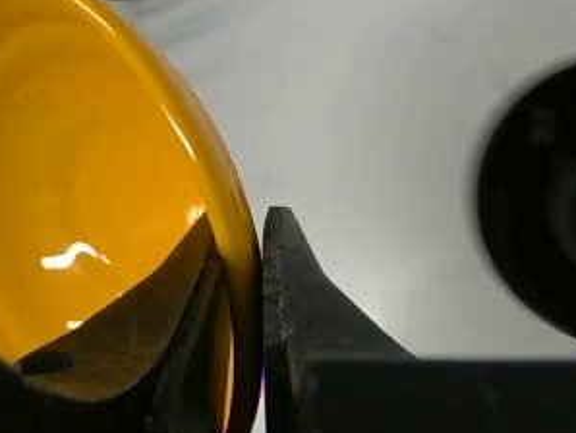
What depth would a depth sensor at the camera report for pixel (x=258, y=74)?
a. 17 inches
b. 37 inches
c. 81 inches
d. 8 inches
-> a
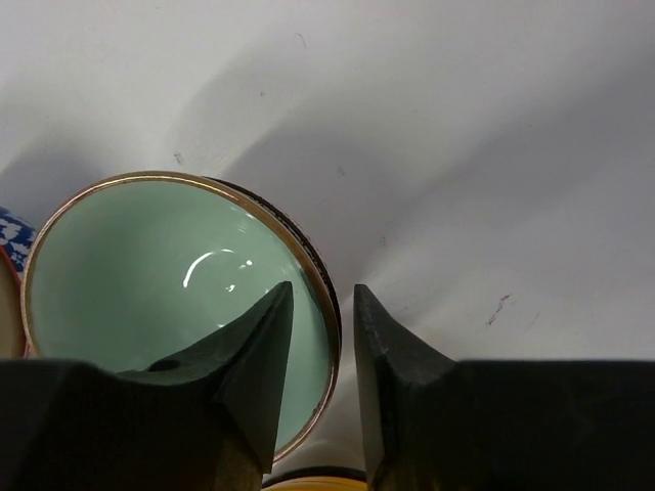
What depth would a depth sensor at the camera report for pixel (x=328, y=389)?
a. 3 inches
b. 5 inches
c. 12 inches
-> b
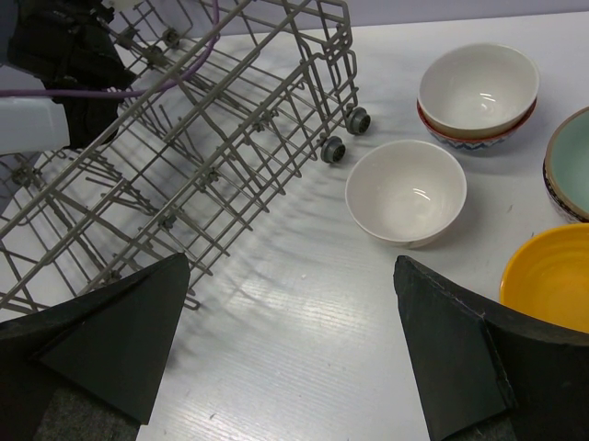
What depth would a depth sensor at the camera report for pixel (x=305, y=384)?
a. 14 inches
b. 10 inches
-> a
